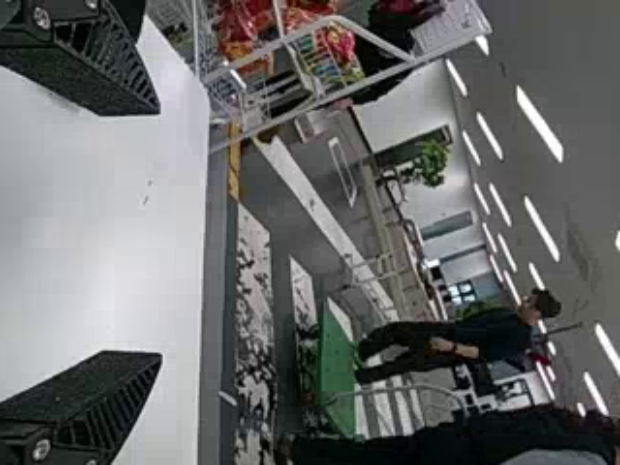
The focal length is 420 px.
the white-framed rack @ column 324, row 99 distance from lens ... 1.31 meters.
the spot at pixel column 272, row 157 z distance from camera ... 3.68 meters.
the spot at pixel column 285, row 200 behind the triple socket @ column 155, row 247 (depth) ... Can't see any triple socket.
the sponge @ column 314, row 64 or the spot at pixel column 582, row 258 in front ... No sponge in view.
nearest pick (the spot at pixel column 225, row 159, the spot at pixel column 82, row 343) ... The spot at pixel column 82, row 343.
